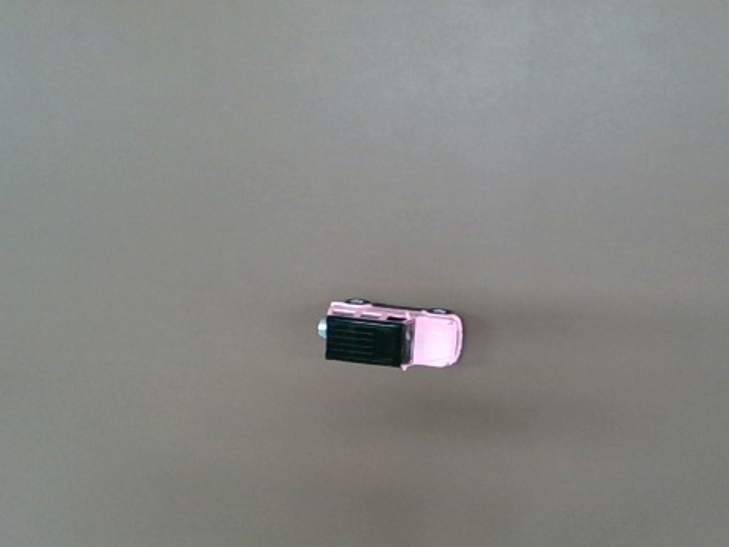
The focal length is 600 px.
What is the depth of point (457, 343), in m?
0.551
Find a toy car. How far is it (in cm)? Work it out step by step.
Pixel: (365, 333)
Edge pixels: (317, 327), (462, 344)
Apparent size = √((462 - 317)² + (344 - 327)²) = 146 px
Real size ≈ 13.4 cm
Distance from the camera = focal length · real size / apparent size = 600 · 13.4 / 146 = 55.1 cm
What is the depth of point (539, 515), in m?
0.623
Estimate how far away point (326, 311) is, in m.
0.586
